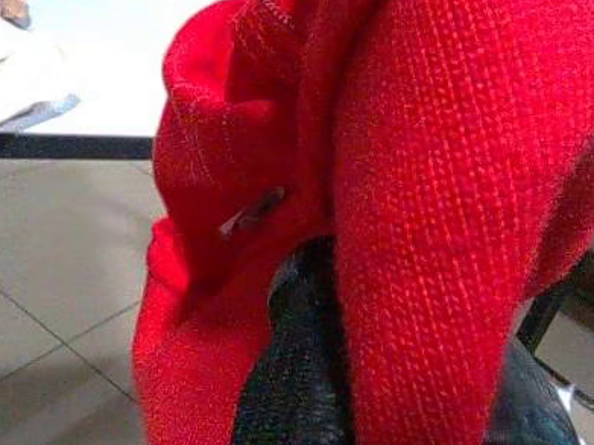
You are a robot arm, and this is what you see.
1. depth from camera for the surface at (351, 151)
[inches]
about 2.4 in
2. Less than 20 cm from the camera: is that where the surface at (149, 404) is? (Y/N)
Y
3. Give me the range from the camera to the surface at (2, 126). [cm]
about 35.3 cm
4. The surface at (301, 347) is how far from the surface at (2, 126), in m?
about 0.339 m
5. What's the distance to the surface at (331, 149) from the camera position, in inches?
about 2.9 in
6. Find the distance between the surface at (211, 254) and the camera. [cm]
about 13.7 cm
